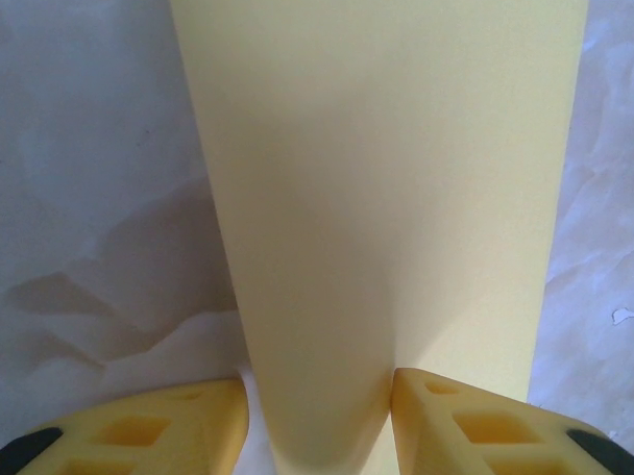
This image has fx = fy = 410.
Operator: Which lies at a shorter distance from the camera: pixel (497,203) or pixel (298,75)?
Robot: Pixel (298,75)
Operator: Can you tell how far the sheet @ (398,193) is from the camera, in mm?
Robot: 85 mm
Operator: How far does pixel (337,427) lie from the point of view of this shot, in mm?
Robot: 101 mm
Operator: I want the one farther from the camera, pixel (440,417) or pixel (589,269).
Robot: Pixel (589,269)
Operator: What's the length of the vector from pixel (589,269) to the sheet @ (398,193), in mm?
Robot: 80 mm
Operator: Give me the depth of pixel (154,316). I need it in mm.
Robot: 72 mm
Operator: Kindly provide the distance between pixel (440,417) and pixel (383,143). I need it in mm.
Robot: 50 mm
